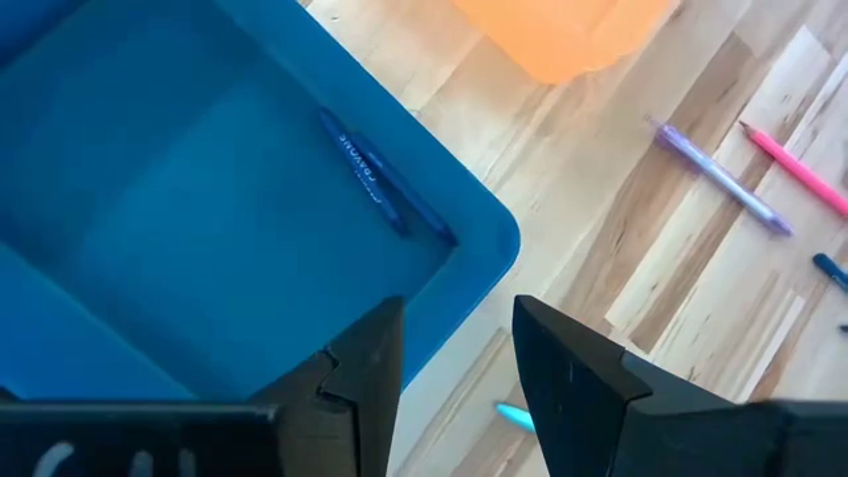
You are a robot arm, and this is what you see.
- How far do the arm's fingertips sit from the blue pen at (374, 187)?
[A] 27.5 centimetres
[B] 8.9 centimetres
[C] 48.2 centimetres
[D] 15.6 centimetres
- [D] 15.6 centimetres
